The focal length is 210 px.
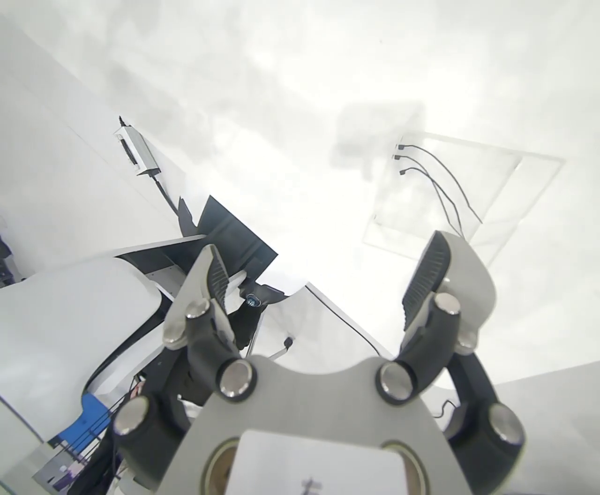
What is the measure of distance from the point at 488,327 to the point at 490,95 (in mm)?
216

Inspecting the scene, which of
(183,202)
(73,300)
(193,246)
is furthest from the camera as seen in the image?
(183,202)

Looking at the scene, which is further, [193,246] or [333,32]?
[193,246]

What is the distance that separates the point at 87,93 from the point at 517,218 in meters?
2.071

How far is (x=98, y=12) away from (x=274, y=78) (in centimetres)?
23.7

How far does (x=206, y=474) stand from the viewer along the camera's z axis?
0.153 feet

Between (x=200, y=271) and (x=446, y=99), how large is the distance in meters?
0.201

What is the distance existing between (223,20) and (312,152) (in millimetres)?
140

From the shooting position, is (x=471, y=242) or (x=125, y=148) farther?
(x=125, y=148)

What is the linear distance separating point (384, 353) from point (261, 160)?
4.369 feet

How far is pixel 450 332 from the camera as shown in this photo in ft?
0.214

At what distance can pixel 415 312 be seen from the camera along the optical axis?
82 mm

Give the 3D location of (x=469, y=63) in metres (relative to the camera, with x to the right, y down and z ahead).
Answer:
(0.105, -0.116, 0.144)

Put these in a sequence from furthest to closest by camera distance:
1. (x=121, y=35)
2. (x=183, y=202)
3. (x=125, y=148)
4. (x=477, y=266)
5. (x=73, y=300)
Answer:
(x=125, y=148) → (x=183, y=202) → (x=73, y=300) → (x=121, y=35) → (x=477, y=266)

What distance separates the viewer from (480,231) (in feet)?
0.603

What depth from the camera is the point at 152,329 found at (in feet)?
1.309

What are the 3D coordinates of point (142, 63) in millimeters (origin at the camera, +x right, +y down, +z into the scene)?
(-202, -193, 240)

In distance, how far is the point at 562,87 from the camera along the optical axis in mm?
133

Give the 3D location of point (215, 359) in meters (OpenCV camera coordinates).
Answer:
(-0.032, 0.040, 0.065)

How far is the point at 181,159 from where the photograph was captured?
27.7 centimetres

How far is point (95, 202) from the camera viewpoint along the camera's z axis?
172.6cm

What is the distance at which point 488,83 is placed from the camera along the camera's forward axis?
14.5 centimetres

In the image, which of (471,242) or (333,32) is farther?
(471,242)
